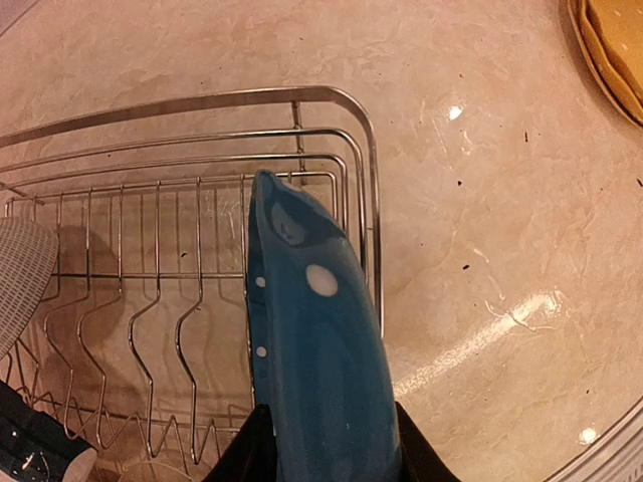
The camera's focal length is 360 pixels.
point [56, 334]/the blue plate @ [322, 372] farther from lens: Point [56, 334].
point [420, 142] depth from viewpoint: 0.24 m.
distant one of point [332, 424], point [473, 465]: Point [473, 465].
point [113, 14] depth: 0.25 m.
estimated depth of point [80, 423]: 0.24 m.
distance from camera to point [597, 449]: 0.24 m.
